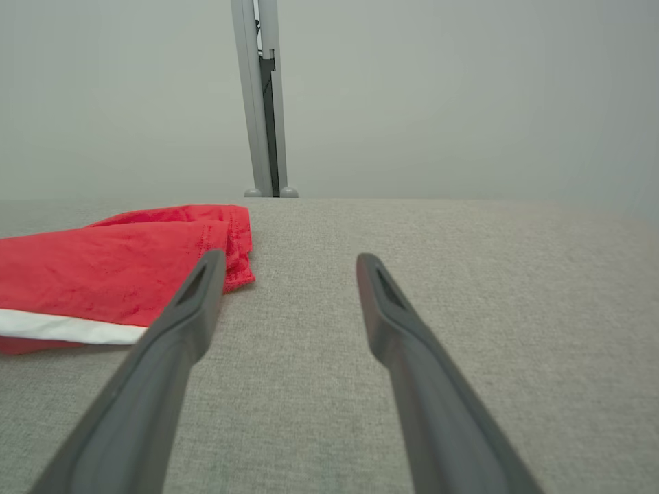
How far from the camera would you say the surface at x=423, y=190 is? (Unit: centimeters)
~70.3 cm
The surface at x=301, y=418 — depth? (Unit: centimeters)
~17.0 cm
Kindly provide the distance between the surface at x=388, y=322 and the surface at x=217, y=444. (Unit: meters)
~0.128 m
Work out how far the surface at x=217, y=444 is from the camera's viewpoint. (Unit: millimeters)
~158 mm
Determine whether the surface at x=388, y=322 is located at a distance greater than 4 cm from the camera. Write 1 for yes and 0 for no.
1
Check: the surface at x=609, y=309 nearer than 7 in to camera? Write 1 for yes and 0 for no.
0
